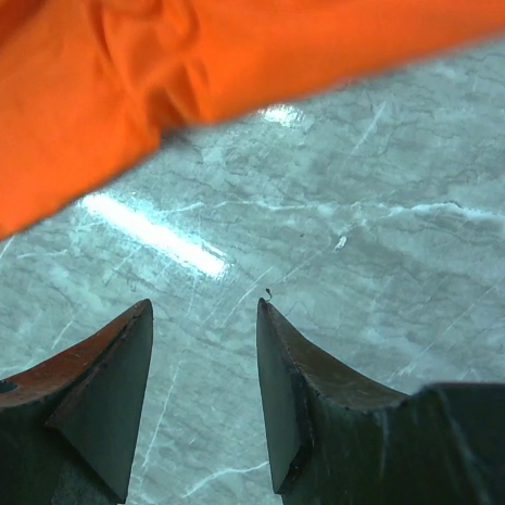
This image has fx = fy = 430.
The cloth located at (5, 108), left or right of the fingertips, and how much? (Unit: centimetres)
Left: 14.2 cm

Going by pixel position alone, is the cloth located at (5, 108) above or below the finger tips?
Above

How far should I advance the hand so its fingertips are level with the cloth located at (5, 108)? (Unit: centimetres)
18.2 cm

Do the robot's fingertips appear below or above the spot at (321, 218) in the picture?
Below

